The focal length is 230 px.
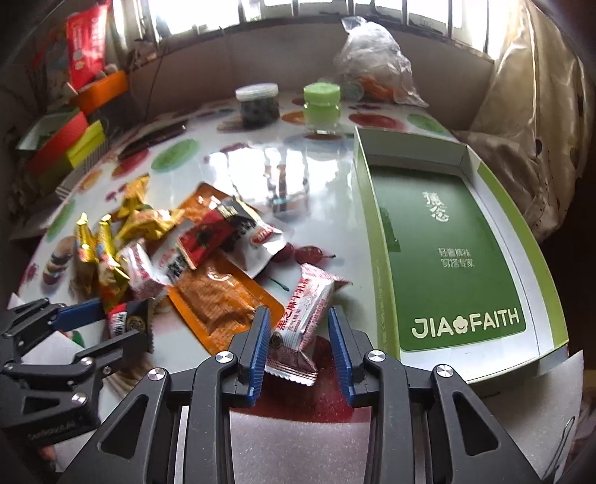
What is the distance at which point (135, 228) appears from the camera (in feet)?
0.569

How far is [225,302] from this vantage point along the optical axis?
5.39 inches

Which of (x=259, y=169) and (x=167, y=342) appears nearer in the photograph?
(x=167, y=342)

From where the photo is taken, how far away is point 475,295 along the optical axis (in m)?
0.127

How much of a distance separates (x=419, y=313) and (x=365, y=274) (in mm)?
46

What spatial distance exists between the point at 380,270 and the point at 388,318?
32 millimetres

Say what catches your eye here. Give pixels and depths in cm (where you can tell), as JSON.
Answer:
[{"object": "green box", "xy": [444, 260], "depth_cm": 14.8}, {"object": "curtain", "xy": [522, 123]}]

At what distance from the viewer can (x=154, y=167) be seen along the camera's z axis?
277mm

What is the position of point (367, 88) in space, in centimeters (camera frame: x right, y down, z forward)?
(14.8, -34.7, 37.2)

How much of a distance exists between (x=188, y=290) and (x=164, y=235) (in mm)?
67

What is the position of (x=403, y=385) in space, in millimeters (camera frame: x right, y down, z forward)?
(34, 43, 59)

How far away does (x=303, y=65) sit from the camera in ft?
1.426

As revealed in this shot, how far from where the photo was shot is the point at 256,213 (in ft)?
0.592

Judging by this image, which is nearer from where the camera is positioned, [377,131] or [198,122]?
[377,131]

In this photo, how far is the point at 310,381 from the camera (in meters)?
0.103

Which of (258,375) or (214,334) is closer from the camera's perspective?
(258,375)

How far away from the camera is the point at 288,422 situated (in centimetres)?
9.4

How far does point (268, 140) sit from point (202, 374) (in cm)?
29.2
